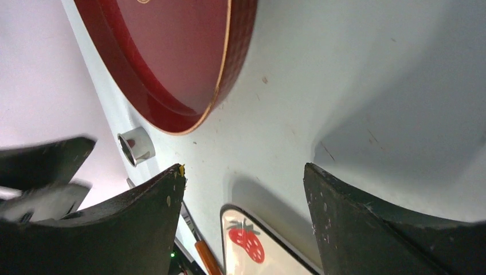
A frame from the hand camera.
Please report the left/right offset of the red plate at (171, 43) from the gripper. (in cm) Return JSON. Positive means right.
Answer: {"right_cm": -6.5}
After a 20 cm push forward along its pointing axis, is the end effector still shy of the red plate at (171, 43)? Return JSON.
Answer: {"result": false}
